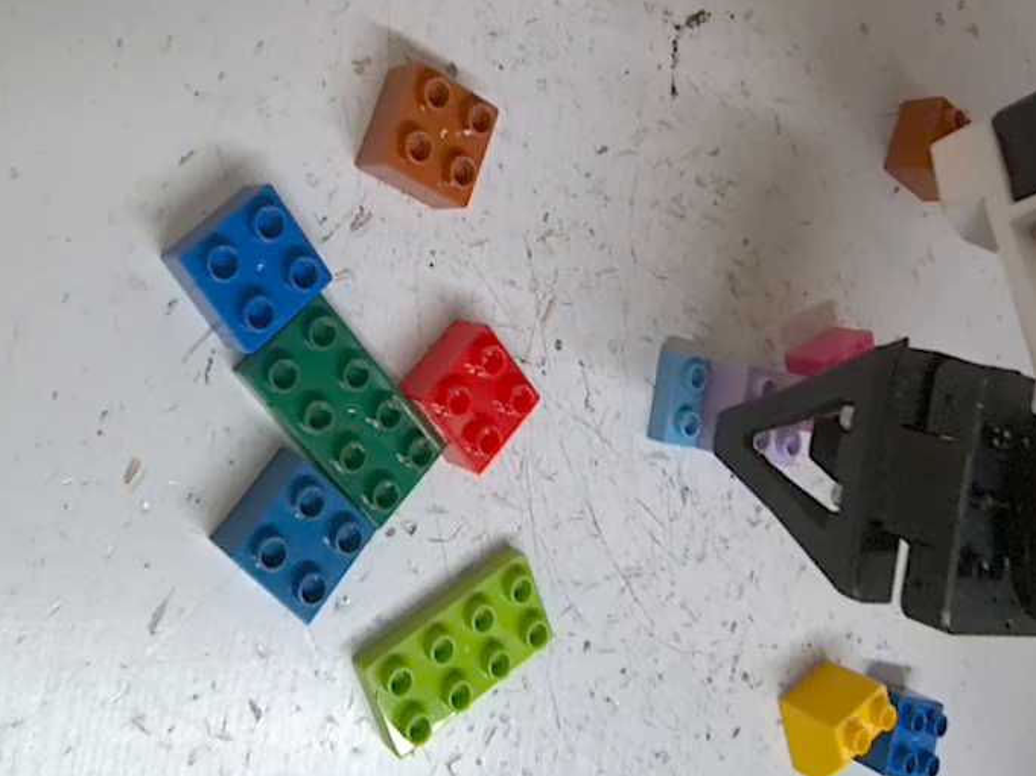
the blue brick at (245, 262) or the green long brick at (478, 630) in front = blue brick
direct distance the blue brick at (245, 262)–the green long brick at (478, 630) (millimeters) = 134
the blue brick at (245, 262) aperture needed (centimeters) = 3.2
